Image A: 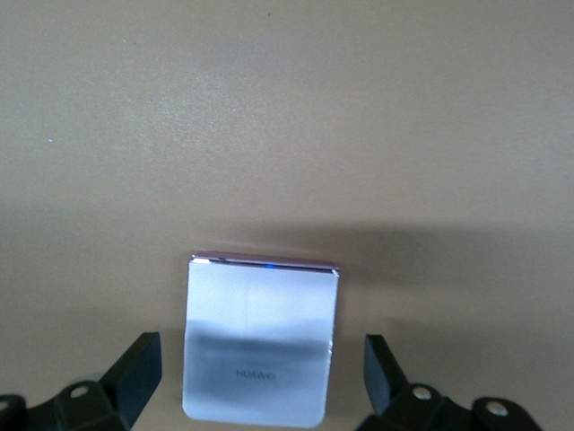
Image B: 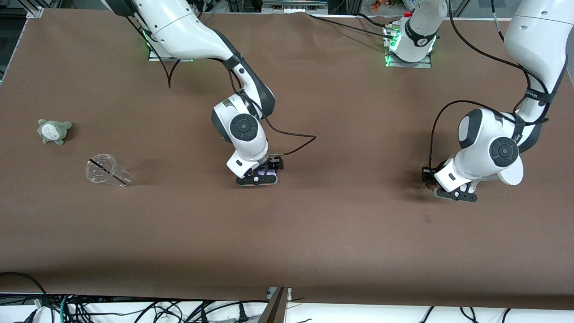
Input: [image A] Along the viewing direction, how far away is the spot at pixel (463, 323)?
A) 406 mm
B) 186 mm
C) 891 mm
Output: B
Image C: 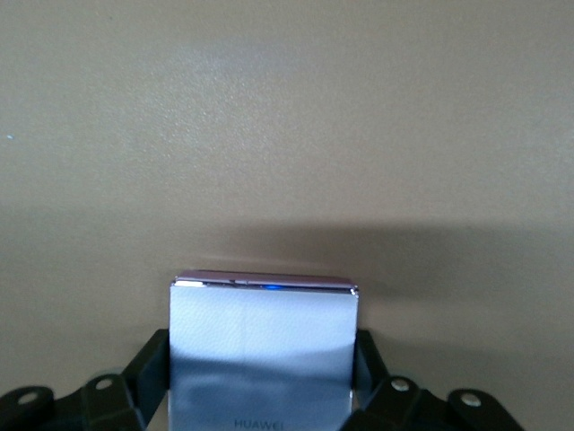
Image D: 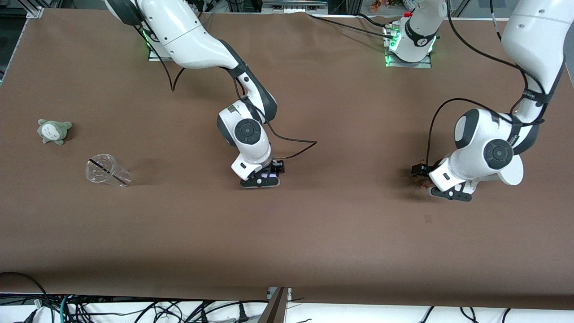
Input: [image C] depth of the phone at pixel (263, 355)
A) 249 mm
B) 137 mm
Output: B
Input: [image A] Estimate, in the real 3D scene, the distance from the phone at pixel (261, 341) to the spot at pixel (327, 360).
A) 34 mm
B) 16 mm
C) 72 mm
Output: A
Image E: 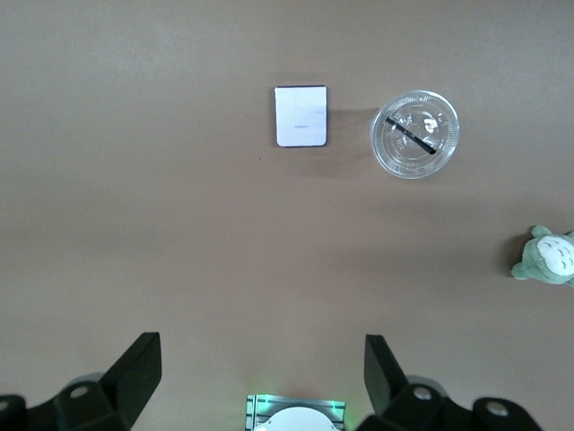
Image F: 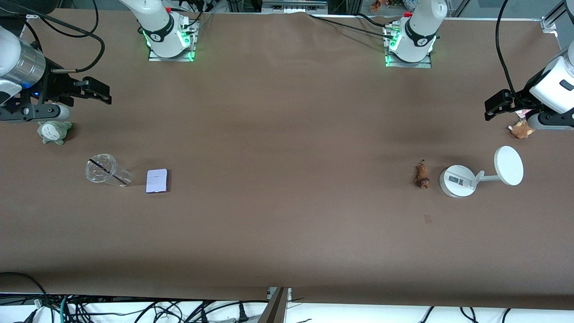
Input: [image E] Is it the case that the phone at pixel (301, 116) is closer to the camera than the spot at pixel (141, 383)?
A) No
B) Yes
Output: A
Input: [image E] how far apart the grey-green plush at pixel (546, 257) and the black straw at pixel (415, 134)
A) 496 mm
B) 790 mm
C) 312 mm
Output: C
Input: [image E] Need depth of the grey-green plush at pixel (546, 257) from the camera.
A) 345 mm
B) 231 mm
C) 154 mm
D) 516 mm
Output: D
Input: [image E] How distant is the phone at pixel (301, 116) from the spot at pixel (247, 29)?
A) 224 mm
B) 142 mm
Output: B
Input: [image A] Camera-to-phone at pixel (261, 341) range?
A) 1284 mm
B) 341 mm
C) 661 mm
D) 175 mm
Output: D
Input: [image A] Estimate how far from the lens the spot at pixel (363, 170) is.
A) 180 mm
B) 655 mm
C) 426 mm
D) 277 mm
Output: A
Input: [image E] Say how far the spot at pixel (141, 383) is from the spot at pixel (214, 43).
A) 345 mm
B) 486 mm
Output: B
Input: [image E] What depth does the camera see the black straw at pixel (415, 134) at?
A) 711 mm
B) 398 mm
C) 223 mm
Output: B
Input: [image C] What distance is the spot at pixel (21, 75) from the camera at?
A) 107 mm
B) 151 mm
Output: B
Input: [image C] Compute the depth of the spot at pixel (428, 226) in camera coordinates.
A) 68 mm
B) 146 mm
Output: B
